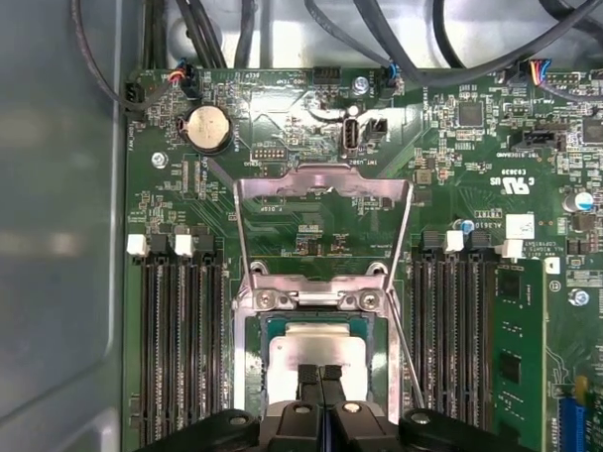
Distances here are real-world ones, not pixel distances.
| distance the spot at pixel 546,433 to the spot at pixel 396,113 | 16 cm |
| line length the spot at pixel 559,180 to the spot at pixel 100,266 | 21 cm |
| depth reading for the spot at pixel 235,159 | 18 cm |
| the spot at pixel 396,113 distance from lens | 19 cm |
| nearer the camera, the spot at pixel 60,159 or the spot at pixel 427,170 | the spot at pixel 60,159 |
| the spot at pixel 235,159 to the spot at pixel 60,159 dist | 7 cm |
